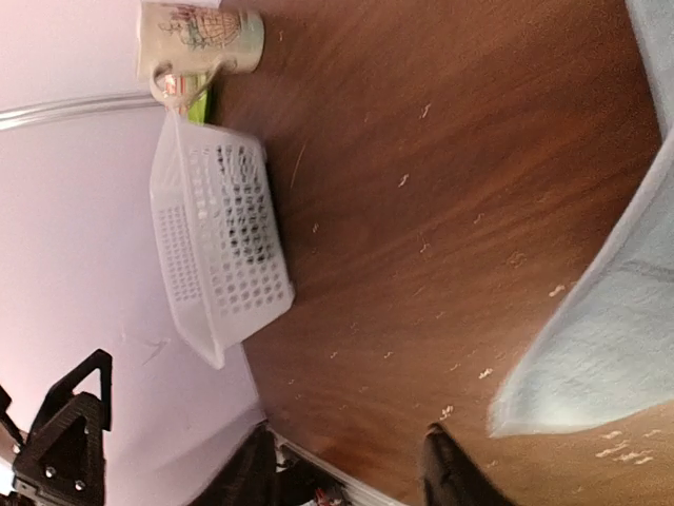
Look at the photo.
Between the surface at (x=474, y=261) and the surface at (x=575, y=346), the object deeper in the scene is the surface at (x=474, y=261).
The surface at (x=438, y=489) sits 7.3 centimetres from the camera.
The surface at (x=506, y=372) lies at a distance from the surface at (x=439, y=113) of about 15.3 centimetres.
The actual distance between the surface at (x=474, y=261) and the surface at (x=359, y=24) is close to 18.4 centimetres.
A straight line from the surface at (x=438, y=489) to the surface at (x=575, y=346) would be 11.4 centimetres long.
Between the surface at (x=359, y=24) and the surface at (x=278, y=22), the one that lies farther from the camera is the surface at (x=278, y=22).
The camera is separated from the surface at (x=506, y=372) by 18.2 centimetres.
